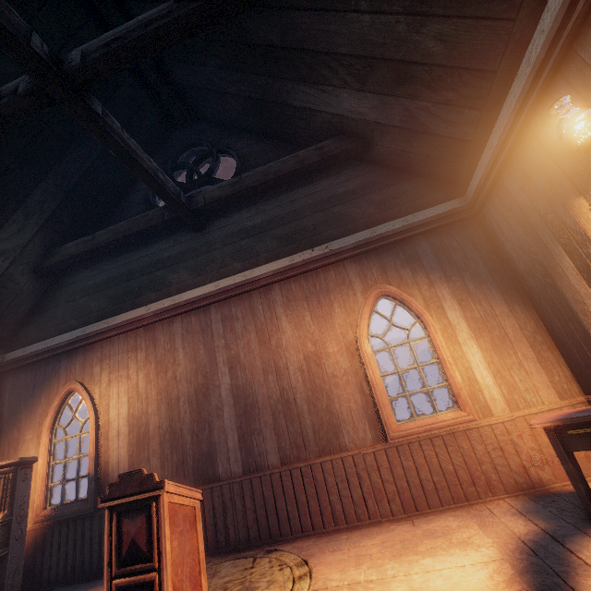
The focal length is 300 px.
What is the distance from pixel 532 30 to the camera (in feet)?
9.57

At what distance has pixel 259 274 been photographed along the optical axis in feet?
17.7

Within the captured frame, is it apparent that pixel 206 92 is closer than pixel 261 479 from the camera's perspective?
No

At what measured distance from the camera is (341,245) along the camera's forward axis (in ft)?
17.0

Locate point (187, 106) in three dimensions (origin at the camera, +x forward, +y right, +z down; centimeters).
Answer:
(721, -263, -461)

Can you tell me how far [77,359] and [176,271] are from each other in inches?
104

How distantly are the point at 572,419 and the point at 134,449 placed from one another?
5.93 meters

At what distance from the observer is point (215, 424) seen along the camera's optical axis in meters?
4.80

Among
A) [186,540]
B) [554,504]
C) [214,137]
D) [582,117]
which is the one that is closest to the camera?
[582,117]

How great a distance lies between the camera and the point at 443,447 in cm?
390

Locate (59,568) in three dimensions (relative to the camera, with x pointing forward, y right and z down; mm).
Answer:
(4621, -3690, 4267)

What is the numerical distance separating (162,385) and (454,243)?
554 cm

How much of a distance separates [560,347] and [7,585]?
7939mm

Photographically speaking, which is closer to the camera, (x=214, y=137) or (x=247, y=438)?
(x=247, y=438)

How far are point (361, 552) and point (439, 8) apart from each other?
5840 mm

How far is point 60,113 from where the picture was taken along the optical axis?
5.59 metres

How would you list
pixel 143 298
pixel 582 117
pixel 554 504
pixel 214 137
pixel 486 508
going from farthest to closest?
pixel 214 137 → pixel 143 298 → pixel 486 508 → pixel 554 504 → pixel 582 117

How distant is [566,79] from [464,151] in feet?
5.97

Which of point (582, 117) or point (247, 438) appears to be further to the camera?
point (247, 438)

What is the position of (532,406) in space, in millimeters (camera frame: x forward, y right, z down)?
(3838, 3076, 1445)

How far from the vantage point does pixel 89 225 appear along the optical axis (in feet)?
22.6

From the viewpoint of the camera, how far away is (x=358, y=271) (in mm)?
5043

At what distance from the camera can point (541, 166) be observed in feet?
10.7
